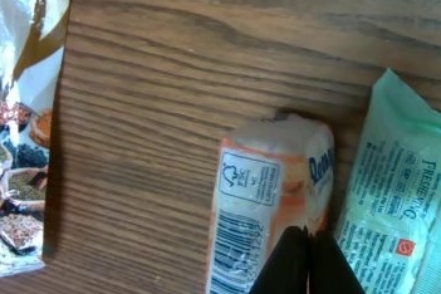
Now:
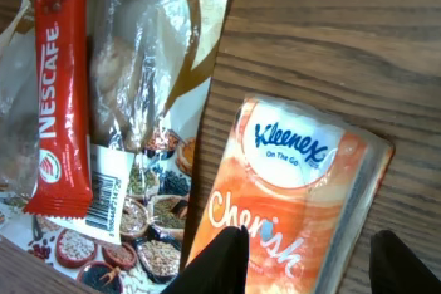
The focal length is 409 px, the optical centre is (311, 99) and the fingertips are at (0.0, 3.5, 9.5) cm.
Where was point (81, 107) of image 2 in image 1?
out of view
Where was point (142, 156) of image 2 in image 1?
out of view
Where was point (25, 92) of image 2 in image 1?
out of view
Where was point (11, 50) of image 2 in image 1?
out of view
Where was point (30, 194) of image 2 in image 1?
out of view
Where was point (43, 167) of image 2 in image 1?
out of view
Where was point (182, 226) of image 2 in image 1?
[43, 197]
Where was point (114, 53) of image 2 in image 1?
out of view
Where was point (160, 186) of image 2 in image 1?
[13, 160]
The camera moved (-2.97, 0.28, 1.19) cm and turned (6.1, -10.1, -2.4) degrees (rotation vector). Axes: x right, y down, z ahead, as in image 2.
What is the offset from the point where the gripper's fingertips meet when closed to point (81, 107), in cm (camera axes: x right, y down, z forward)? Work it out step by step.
Same point in image 1: out of view, so can't triangulate
Depth ≈ 16.4 cm
Right of the camera = (x − centre x) × depth / focal length = (81 − 311) × 16.4 / 409 = -9.2 cm
Down from the camera = (y − centre y) × depth / focal length = (107 − 99) × 16.4 / 409 = 0.3 cm
Offset = (right, down, depth) − fingertips = (-9.2, 0.3, 16.4) − (0.0, 3.5, 9.5) = (-9.2, -3.2, 6.9) cm
Between the fingers? no
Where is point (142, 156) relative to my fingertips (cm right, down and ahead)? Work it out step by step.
Same point in image 1: out of view, so can't triangulate
Depth ≈ 16.9 cm
Right of the camera = (x − centre x) × depth / focal length = (142 − 311) × 16.9 / 409 = -7.0 cm
Down from the camera = (y − centre y) × depth / focal length = (156 − 99) × 16.9 / 409 = 2.4 cm
Offset = (right, down, depth) − fingertips = (-7.0, 2.4, 16.9) − (0.0, 3.5, 9.5) = (-7.0, -1.1, 7.4) cm
Between the fingers? no
